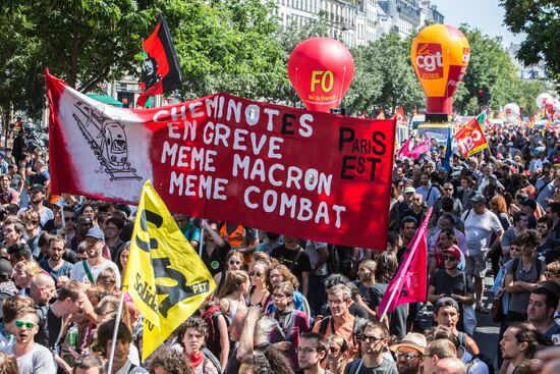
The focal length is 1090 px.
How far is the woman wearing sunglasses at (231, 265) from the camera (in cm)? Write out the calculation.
Edges: (241, 251), (217, 292)
Physical span: about 41.2 cm
Span in pixels = sqrt((241 - 217)^2 + (292 - 251)^2) = 48 px
Distance = focal length * physical span / span in pixels = 1090 * 41.2 / 48 = 935.6 cm
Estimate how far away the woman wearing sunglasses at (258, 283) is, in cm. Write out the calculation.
Edges: (259, 260), (258, 305)
Physical span: about 37.6 cm
Span in pixels = sqrt((259 - 258)^2 + (305 - 260)^2) = 45 px
Distance = focal length * physical span / span in pixels = 1090 * 37.6 / 45 = 910.8 cm
